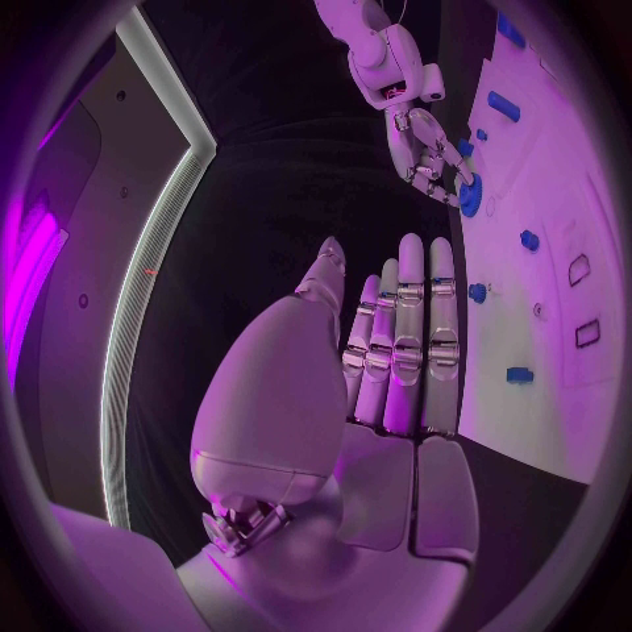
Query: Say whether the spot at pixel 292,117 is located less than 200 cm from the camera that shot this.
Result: yes
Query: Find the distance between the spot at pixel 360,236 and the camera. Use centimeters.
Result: 66.1 cm
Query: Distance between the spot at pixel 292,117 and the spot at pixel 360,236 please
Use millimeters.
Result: 1042 mm
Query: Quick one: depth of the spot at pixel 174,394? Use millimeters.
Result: 671 mm
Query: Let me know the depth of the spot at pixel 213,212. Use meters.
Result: 0.929 m
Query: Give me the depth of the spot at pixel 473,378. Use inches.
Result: 7.5 in
